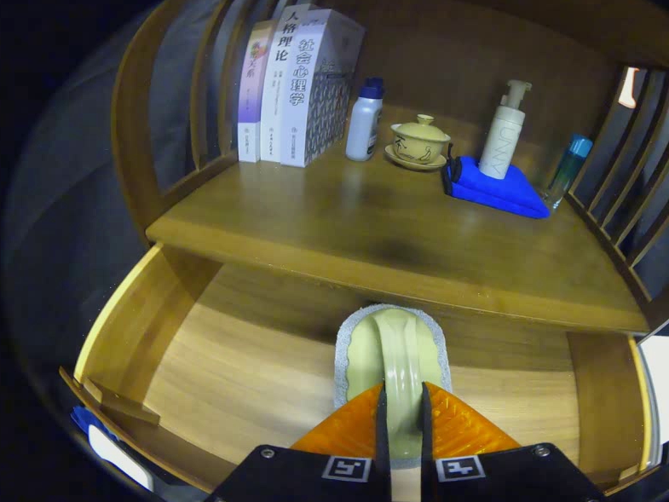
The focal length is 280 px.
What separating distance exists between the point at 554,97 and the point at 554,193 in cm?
20.3

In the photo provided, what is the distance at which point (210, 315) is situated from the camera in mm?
300

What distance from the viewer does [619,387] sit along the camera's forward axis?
0.132m

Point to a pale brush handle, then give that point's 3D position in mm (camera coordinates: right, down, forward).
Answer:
(401, 360), at (33, 66, 133)

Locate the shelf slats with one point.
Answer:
[652, 171]

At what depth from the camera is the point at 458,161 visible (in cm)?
37.0

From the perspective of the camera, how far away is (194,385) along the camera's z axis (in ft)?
0.769

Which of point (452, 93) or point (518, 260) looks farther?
point (452, 93)

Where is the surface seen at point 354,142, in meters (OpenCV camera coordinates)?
(0.020, -0.165, 0.347)

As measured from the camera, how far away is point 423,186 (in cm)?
32.4

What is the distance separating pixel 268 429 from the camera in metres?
0.207

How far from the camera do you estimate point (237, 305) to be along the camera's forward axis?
12.35 inches

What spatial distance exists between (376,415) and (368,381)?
1.68 inches

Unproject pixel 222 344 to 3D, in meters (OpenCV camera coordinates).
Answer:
(-0.128, 0.111, 0.273)

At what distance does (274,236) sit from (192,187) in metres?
0.149

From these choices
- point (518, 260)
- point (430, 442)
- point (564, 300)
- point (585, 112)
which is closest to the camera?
point (430, 442)

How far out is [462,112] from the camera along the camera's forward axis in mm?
370

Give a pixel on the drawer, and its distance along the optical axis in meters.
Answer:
[235, 367], 0.254 meters

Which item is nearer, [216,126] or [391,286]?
[391,286]

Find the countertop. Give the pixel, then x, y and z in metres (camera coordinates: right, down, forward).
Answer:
[396,239], at (0.054, -0.011, 0.239)

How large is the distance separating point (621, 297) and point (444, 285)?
0.223 meters
